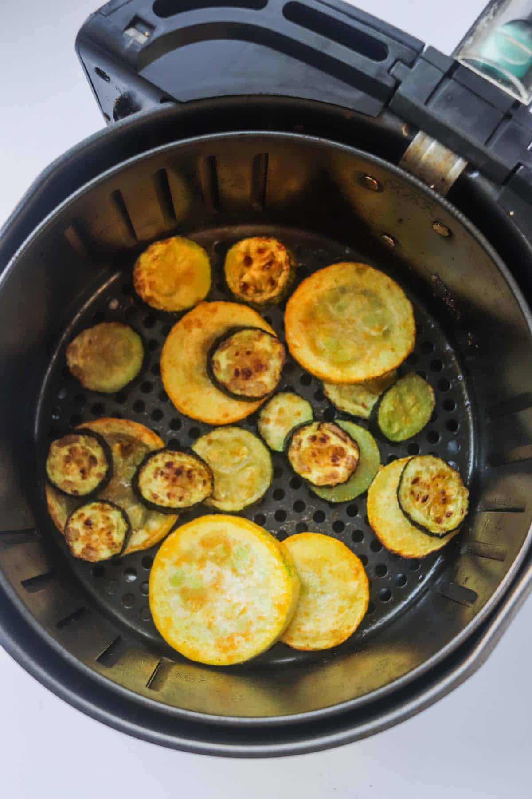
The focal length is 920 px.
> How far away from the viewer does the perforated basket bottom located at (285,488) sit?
About 41.6cm.
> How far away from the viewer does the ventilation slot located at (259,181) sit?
About 39.8cm.
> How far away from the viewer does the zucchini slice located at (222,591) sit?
About 39.6cm.
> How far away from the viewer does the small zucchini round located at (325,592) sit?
About 40.5cm.
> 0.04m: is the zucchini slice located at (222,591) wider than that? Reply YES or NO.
YES
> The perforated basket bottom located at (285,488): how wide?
It's about 19.5cm across.
